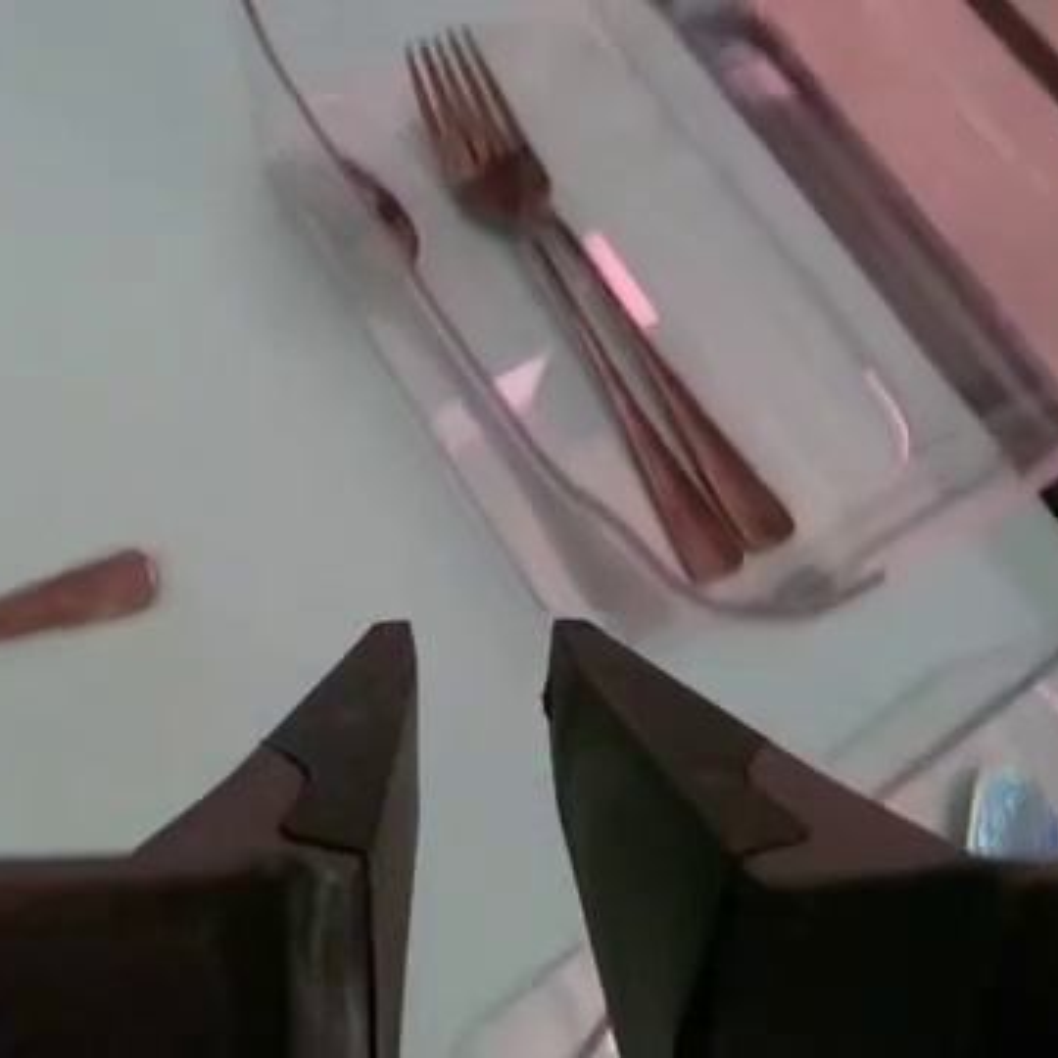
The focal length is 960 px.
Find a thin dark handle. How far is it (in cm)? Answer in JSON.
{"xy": [753, 509], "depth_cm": 31.0}
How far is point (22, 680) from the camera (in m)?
0.281
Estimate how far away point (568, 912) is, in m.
0.270
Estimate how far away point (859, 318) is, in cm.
33.4
